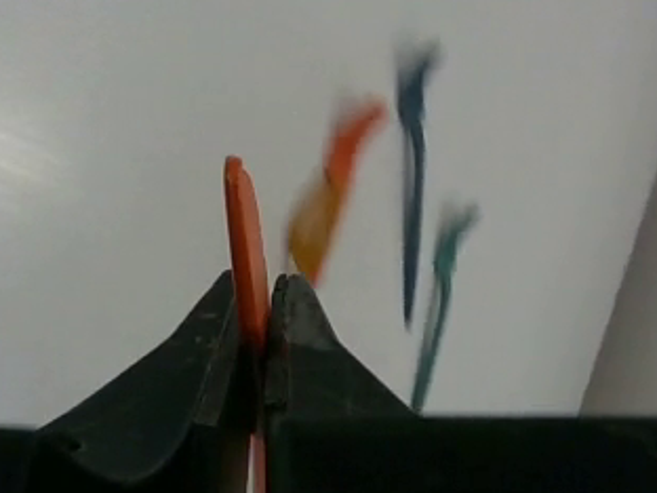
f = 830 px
The distance from the camera to the point at column 460, row 186 comes out to 53 cm.
From the viewpoint of this photo, the point at column 209, row 272 is 38 cm away.
Seen from the camera, of the point at column 266, row 304 and the point at column 3, row 277 the further one is the point at column 3, row 277.
From where the picture was taken, the point at column 68, row 382 is about 34 cm away.
Going straight from the point at column 95, row 376 to the point at column 460, row 186 covers 28 cm.
Seen from the camera, the point at column 95, row 376 lies at a depth of 35 cm.
Along the camera's viewing axis, the point at column 110, row 357 is 35 cm out.
Measured in 3D, the distance from the point at column 209, row 272 to the point at column 266, row 304 is 26 cm.
